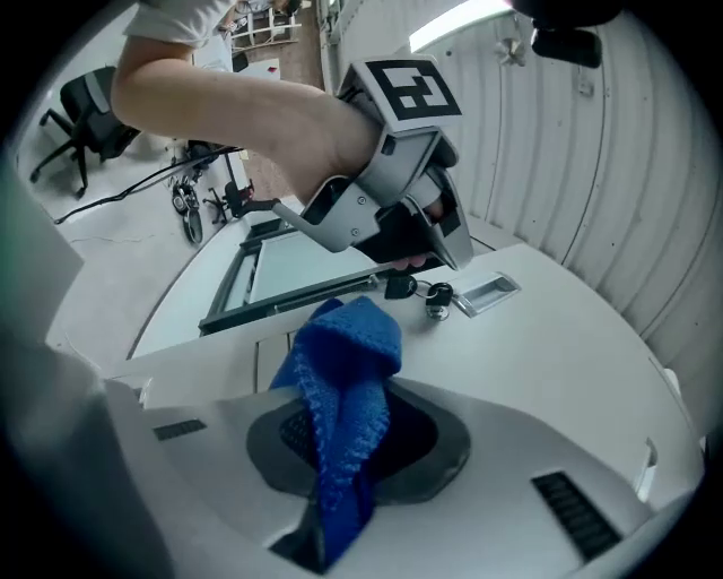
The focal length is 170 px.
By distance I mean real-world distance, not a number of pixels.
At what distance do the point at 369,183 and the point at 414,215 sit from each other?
0.163 feet

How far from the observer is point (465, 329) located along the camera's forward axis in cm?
14.5

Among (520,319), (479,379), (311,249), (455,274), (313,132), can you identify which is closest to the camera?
(313,132)

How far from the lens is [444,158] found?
8.9 cm

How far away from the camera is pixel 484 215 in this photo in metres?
1.261

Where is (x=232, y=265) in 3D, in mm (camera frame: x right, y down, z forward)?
(-1768, -328, 1965)

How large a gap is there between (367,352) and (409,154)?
111 mm

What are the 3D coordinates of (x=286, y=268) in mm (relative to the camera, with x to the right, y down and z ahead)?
(-864, -235, 1818)

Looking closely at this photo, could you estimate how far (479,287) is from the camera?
0.611 feet

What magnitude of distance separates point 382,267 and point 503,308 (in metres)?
1.374

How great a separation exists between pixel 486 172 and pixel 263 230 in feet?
11.695

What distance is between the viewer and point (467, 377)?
4.42 inches

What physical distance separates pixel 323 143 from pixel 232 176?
445.3 cm

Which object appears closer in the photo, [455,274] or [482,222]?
[455,274]

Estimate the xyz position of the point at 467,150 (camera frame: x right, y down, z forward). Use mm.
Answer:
(935, -1247, 1145)

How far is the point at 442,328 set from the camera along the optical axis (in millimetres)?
152

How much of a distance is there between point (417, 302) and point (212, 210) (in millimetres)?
3582

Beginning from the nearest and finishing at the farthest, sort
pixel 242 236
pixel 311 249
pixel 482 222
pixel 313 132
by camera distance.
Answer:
pixel 313 132, pixel 482 222, pixel 311 249, pixel 242 236

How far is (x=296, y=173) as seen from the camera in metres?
0.100

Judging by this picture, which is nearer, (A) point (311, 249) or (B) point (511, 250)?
(B) point (511, 250)

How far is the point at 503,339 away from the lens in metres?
0.131

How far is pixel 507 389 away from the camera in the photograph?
0.097 metres

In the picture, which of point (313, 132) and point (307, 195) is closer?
point (313, 132)
